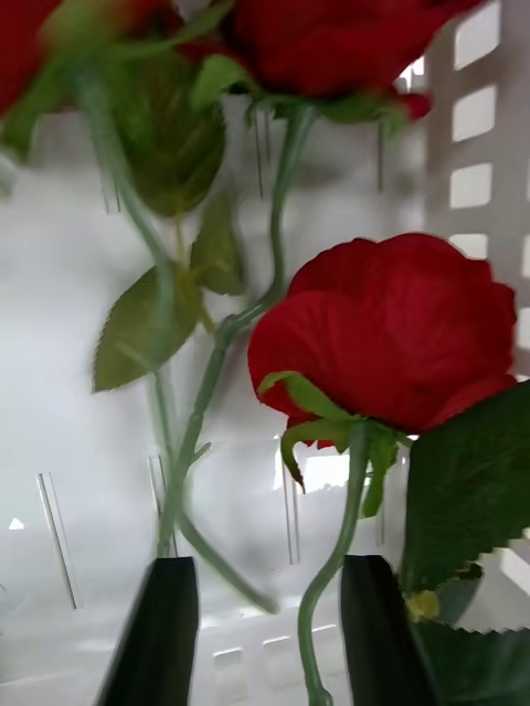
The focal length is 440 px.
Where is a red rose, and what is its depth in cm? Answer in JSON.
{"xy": [407, 30], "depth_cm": 10.8}
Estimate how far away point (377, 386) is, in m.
0.128
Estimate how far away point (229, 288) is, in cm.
17.5
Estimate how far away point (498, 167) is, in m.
0.141
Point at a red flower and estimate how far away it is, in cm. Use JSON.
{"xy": [411, 332], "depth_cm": 12.2}
